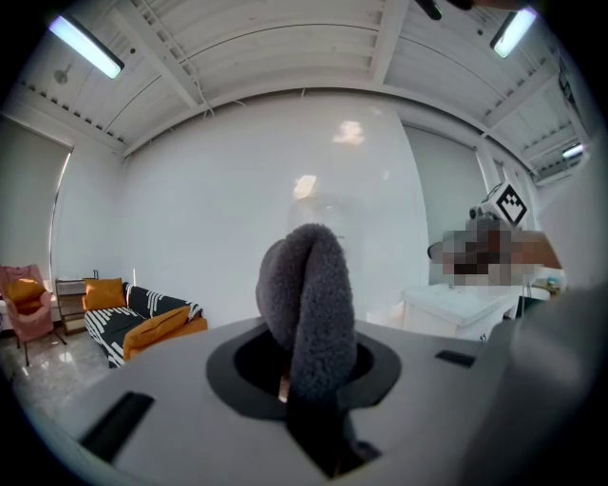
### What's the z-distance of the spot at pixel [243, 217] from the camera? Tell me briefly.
Around 104.3cm.

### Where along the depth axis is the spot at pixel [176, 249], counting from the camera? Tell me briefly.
Estimated at 108.0cm.

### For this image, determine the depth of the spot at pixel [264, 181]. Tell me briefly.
Looks like 105.2cm.

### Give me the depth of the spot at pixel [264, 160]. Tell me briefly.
About 106.5cm.

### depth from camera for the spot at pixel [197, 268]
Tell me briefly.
I'd estimate 104.6cm.

